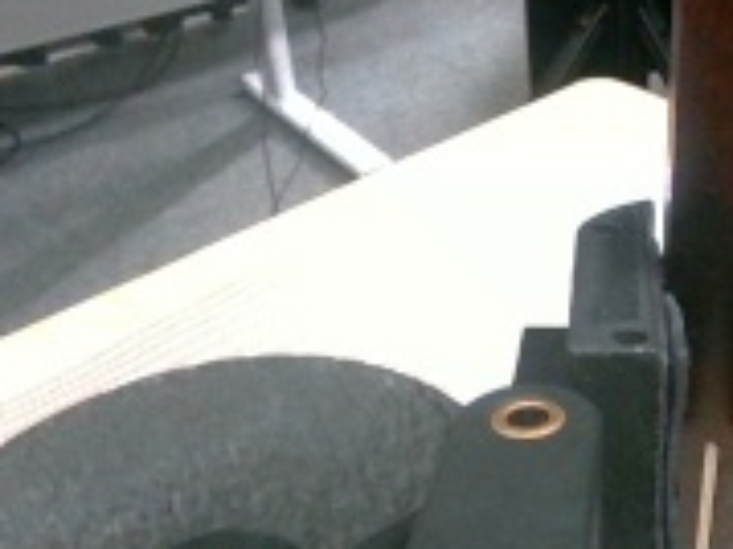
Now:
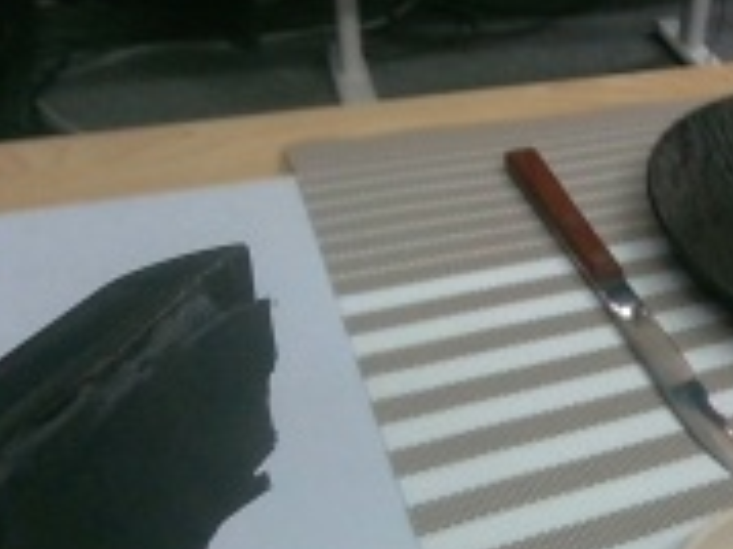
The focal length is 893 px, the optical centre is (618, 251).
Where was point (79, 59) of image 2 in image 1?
out of view
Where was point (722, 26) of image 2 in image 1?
[322, 63]
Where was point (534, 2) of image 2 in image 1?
[90, 85]
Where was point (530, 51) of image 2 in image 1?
[93, 149]
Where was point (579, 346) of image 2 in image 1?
out of view
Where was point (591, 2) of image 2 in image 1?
[162, 69]
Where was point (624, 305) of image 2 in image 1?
out of view
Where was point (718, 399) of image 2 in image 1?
out of view
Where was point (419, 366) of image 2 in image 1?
out of view
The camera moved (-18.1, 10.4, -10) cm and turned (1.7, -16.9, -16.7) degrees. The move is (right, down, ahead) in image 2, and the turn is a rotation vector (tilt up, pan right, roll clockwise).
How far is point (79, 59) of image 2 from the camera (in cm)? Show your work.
Match in image 1: out of view, so can't triangulate
Depth by eye ≈ 174.6 cm
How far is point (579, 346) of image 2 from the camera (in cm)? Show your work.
Match in image 1: out of view, so can't triangulate
Depth by eye ≈ 32.6 cm
